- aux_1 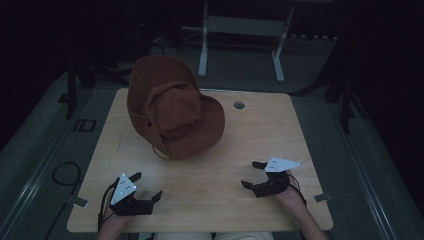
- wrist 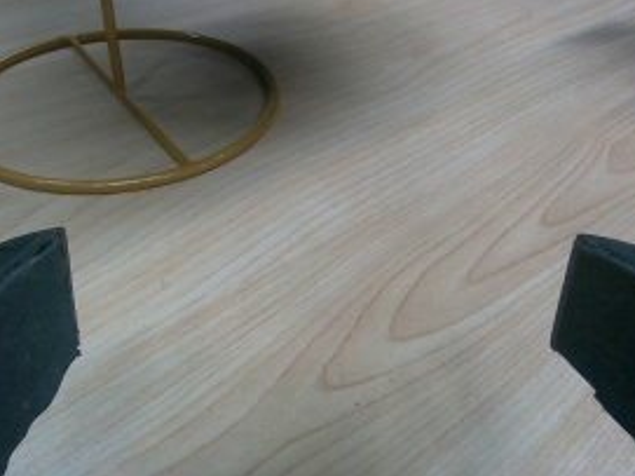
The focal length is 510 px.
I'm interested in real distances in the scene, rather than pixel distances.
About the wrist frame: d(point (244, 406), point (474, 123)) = 0.189 m
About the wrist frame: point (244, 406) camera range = 0.137 m
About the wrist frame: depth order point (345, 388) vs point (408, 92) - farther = Point (408, 92)
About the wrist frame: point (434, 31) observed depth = 0.349 m
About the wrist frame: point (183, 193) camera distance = 0.203 m
